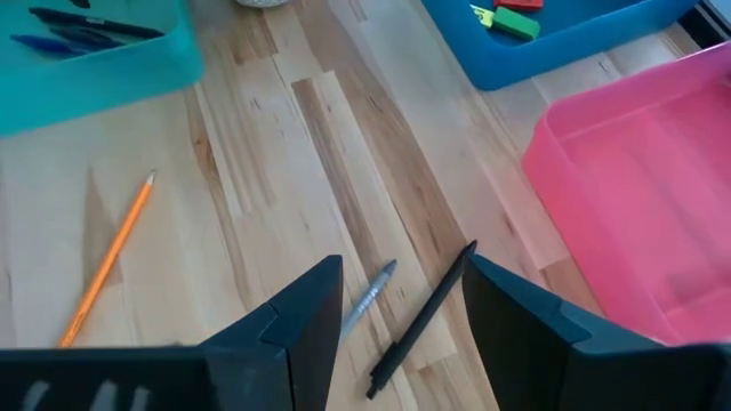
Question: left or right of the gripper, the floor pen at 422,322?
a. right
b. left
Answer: a

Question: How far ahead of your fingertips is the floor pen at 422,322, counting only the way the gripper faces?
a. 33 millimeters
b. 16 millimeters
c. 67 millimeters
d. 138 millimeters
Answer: d

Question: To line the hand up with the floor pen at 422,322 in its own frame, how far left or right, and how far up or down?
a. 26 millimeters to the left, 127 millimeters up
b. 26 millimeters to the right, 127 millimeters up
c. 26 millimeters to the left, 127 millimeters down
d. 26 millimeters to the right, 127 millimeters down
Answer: d

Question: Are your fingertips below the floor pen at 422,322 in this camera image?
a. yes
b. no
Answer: b

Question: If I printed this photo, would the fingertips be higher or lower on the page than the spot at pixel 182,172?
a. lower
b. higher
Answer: a

